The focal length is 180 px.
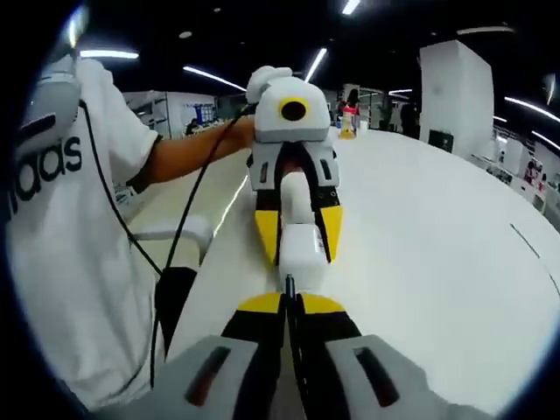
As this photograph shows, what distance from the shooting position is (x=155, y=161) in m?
0.26

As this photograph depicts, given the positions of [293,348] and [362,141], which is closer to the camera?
[293,348]

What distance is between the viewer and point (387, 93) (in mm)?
4087

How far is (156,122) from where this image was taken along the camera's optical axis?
3508 millimetres

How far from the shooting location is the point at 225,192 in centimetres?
217.2

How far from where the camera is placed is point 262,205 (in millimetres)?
171

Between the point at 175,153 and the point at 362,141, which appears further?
the point at 362,141

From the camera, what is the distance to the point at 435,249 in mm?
170

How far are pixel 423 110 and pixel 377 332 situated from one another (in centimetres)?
372.9

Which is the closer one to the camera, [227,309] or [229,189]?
[227,309]

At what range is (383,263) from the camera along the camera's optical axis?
0.17 metres

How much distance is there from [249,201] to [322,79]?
6116mm

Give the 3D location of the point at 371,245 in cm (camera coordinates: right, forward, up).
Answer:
(9.1, 19.1, -3.5)

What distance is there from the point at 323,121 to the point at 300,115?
0.065 ft

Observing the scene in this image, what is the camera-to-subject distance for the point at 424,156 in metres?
0.65

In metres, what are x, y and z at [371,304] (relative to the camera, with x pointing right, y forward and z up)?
(0.066, 0.127, -0.074)

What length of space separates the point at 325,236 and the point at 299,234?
0.088ft

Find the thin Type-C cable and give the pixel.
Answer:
(290, 302)
